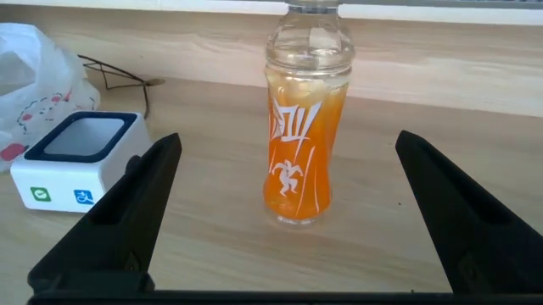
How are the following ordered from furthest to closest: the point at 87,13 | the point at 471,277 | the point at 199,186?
the point at 87,13, the point at 199,186, the point at 471,277

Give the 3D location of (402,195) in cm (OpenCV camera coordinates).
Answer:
(15.1, 4.8, 32.0)

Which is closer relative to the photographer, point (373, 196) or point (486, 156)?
point (373, 196)

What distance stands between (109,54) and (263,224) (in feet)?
2.059

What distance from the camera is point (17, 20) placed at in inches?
27.22

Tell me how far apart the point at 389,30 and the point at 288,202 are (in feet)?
1.157

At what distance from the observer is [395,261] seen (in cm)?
25.2

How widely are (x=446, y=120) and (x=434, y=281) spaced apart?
30.6 cm

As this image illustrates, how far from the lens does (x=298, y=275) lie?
9.51 inches

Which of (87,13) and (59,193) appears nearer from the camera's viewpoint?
(59,193)

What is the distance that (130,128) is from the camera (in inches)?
12.68

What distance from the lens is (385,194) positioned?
1.056 ft

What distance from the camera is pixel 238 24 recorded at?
53.9 cm

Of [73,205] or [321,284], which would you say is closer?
[321,284]

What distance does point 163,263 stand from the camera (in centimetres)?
25.2

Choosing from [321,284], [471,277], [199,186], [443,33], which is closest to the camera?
[471,277]

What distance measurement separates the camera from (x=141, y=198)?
85mm

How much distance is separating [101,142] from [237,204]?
161 millimetres

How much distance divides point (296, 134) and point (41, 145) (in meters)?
0.277

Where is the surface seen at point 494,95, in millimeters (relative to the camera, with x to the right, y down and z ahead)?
(364, -95, 455)

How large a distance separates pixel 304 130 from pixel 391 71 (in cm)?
34.5

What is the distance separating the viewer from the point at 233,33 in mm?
554

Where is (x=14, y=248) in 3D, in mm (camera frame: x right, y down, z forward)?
(-243, 91, 267)
